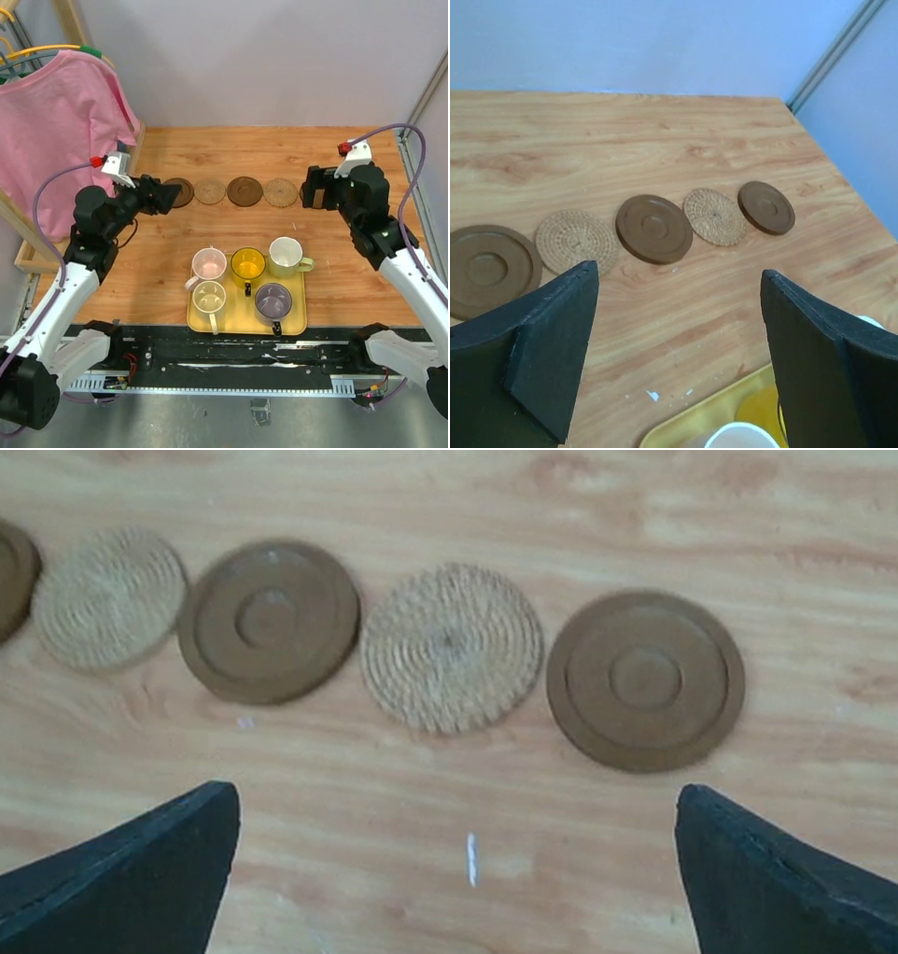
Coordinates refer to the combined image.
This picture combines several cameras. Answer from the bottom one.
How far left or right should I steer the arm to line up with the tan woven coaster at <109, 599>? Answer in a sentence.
Measured sideways from the fingers, the position of the tan woven coaster at <109, 599> is 23.0 cm left.
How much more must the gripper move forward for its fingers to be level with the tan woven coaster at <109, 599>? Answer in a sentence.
The fingertips would draw level with the tan woven coaster at <109, 599> after a forward move of 27.0 cm.
